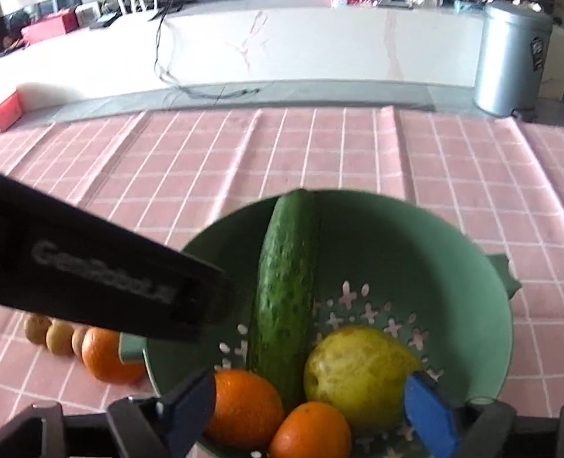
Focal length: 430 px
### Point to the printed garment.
I'd need a view that shows the printed garment, and this one doesn't.

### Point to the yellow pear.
<357, 377>

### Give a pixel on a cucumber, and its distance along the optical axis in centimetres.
<287, 289>, 24.5 cm

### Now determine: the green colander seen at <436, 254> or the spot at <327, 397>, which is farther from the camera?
That would be the green colander seen at <436, 254>.

